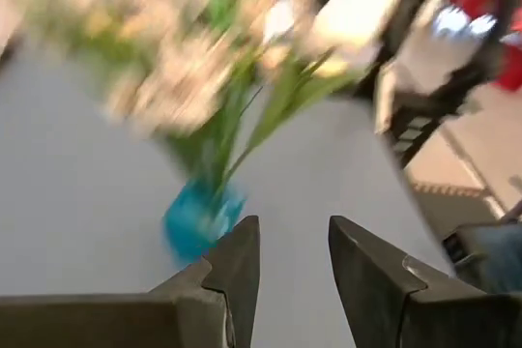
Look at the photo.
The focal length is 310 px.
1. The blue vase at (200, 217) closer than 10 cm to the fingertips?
No.
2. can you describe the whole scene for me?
two dark gripper fingers point in from the bottom over a plain grey surface. a blue vase of pale, peach-toned flowers with green leaves stands on it. off to the right there's a blurry background with dark shapes, a light floor and something red.
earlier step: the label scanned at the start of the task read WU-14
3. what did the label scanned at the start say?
it said WU-14.
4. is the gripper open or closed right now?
it's open, with a gap between the two fingers.
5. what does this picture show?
a blurry view of pale flowers with green stems in a small blue vase on a grey surface, with dark gripper fingers in front.
